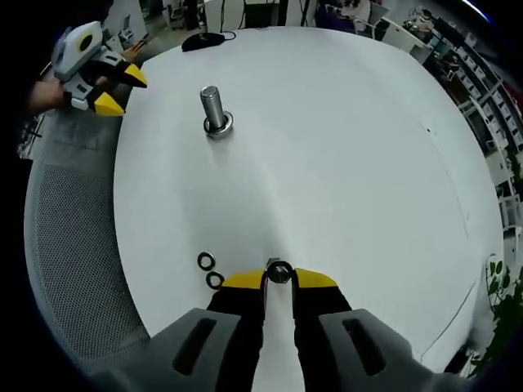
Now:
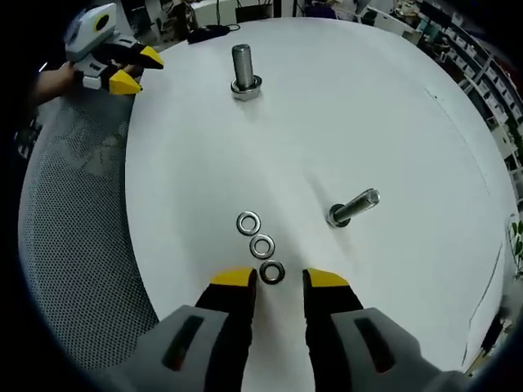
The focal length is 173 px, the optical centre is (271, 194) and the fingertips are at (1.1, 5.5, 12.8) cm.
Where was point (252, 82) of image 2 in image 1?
[223, 123]
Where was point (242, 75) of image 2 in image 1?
[212, 116]
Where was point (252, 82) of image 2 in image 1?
[222, 123]
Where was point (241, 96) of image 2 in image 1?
[212, 135]
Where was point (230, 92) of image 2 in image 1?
[203, 129]
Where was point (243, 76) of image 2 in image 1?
[213, 117]
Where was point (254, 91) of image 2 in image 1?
[225, 132]
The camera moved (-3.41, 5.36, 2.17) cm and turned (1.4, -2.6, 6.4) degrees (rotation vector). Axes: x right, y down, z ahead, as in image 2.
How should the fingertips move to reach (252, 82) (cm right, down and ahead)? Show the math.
In image 1: (223, 123)
Lens distortion: too large to triangulate
Estimated depth ≈ 16.4 cm
Right of the camera ≈ -2.1 cm
Down from the camera ≈ -12.7 cm
Offset = (right, down, depth) − fingertips = (-2.1, -12.7, 16.4) − (1.1, 5.5, 12.8) = (-3.2, -18.2, 3.6) cm
Between the fingers? no
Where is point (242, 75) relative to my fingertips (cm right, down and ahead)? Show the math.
In image 1: (212, 116)
Lens distortion: too large to triangulate
Estimated depth ≈ 15.0 cm
Right of the camera ≈ -3.1 cm
Down from the camera ≈ -12.7 cm
Offset = (right, down, depth) − fingertips = (-3.1, -12.7, 15.0) − (1.1, 5.5, 12.8) = (-4.2, -18.2, 2.2) cm
Between the fingers? no
